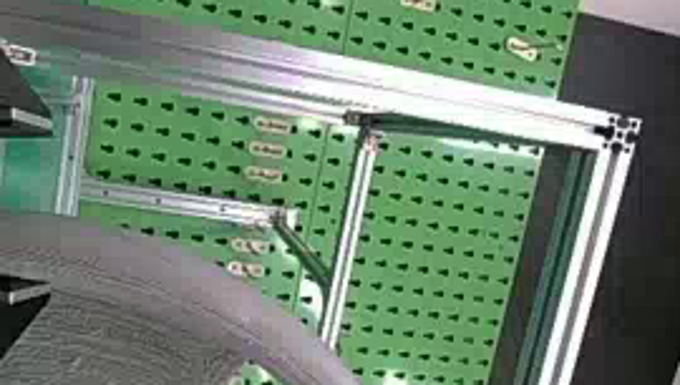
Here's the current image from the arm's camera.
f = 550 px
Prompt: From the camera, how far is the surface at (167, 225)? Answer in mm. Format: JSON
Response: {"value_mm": 1052}

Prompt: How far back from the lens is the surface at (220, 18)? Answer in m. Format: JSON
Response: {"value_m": 1.03}

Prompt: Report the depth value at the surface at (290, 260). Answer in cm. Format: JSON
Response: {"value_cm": 114}

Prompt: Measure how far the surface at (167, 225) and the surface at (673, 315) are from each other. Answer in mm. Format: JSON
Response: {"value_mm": 1363}

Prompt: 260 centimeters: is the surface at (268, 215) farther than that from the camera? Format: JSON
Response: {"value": false}

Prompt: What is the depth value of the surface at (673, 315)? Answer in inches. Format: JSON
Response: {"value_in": 62}

